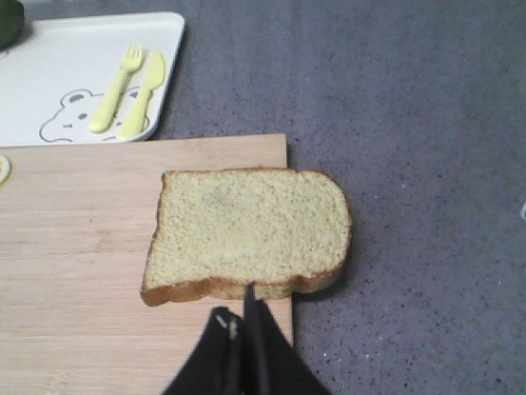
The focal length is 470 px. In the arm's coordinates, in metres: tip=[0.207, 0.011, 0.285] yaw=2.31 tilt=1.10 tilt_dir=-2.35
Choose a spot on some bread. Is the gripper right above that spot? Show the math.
Bread: pixel (271, 227)
Going straight down, the gripper lands: below the image
Offset right in the image ≈ 0.006 m
Offset up in the image ≈ 0.157 m
Image right, in the arm's axes = (cos(yaw), sin(yaw)) = (cos(2.31), sin(2.31)) = (-0.674, 0.739)
Image up, in the arm's axes = (-sin(yaw), cos(yaw)) = (-0.739, -0.674)
Move = offset right × image right + offset up × image up = 0.006 × (-0.674, 0.739) + 0.157 × (-0.739, -0.674) = (-0.120, -0.101) m
New position = tip + move = (0.207, 0.011) + (-0.120, -0.101) = (0.087, -0.090) m
Length of the move = √((-0.120)² + (-0.101)²) = 0.157 m
Lined up (within 0.02 m)? 0.157 ≥ 0.02, so no
